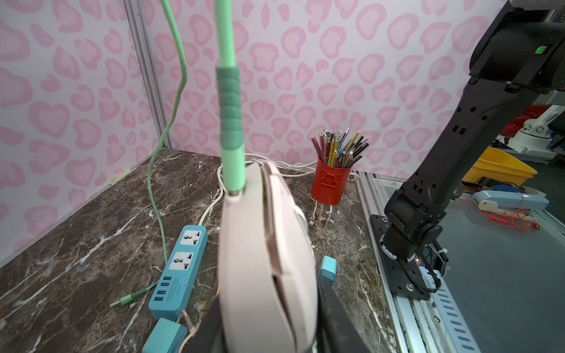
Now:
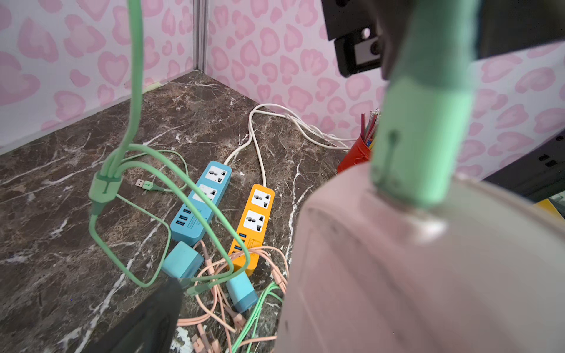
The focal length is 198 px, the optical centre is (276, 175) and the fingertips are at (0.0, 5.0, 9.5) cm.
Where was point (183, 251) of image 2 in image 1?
[164, 328]
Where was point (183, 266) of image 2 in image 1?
[166, 344]
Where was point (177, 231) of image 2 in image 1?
[156, 308]
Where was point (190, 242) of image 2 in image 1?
[172, 316]
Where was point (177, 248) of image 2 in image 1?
[157, 327]
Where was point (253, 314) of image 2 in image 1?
out of view
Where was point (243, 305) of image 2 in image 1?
out of view
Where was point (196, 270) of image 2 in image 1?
[181, 343]
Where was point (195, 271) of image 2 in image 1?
[180, 345]
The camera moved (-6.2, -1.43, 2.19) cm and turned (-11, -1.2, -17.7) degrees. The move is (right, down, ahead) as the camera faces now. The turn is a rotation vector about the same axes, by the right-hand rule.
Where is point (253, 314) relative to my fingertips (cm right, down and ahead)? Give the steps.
Match in image 1: out of view, so can't triangulate
Depth by eye: about 27.1 cm
Right of the camera: about -3.1 cm
Down from the camera: about 17.8 cm
From the fingertips = (right, down, depth) - fingertips = (-3.1, 17.8, 27.1) - (0.0, 5.0, 9.5) = (-3.1, 12.8, 17.6) cm
Between the fingers? no
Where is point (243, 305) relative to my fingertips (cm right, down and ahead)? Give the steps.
Match in image 1: out of view, so can't triangulate
Depth by eye: about 26.9 cm
Right of the camera: about -4.4 cm
Down from the camera: about 16.5 cm
From the fingertips = (right, down, depth) - fingertips = (-4.4, 16.5, 26.9) - (0.0, 5.0, 9.5) = (-4.4, 11.5, 17.4) cm
Between the fingers? no
